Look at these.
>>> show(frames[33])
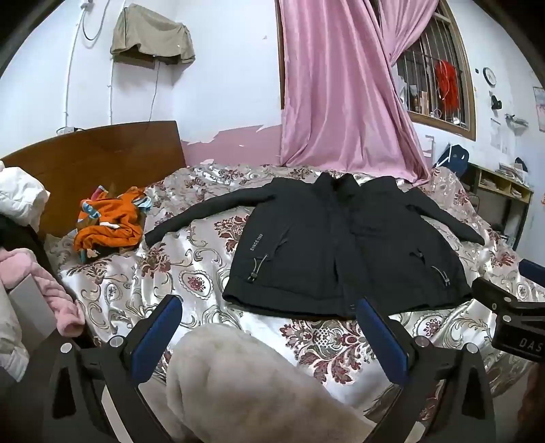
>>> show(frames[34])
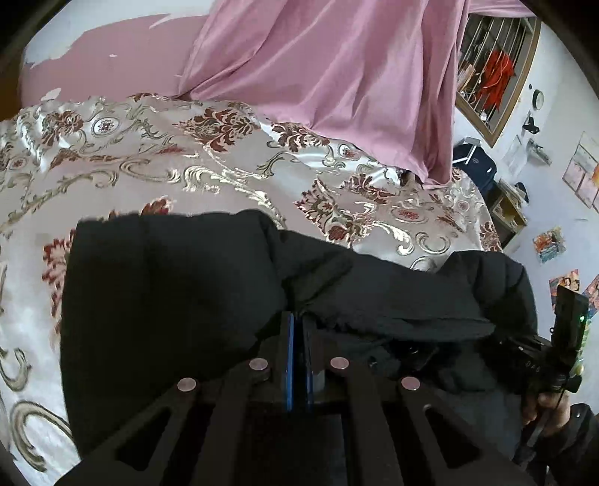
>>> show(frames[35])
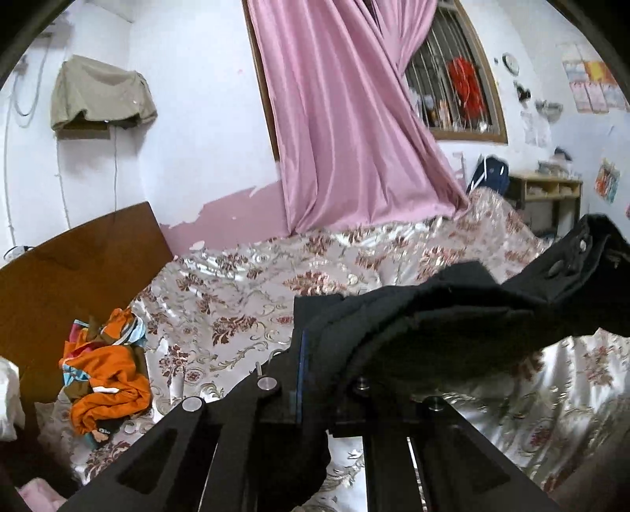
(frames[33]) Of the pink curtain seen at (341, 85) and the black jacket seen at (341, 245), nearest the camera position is the black jacket.
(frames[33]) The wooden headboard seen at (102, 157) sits 76.9 centimetres from the camera.
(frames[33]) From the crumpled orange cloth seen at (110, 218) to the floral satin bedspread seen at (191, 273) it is 44.4 centimetres.
